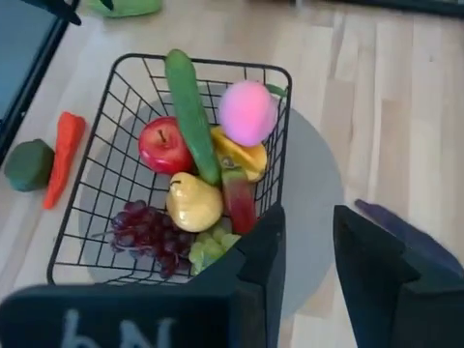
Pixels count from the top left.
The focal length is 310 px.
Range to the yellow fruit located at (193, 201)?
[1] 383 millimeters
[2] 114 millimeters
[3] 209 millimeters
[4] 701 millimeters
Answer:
[1] 383 millimeters
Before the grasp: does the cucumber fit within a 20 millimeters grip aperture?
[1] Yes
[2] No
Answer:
[2] No
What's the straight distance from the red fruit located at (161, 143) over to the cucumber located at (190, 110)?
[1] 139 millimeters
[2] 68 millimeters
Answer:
[2] 68 millimeters
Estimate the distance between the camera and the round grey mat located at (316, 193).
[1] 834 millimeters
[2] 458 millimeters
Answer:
[2] 458 millimeters
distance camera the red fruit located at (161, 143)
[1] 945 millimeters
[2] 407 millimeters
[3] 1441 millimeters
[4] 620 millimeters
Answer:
[2] 407 millimeters
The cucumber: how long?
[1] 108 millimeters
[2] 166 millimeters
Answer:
[2] 166 millimeters
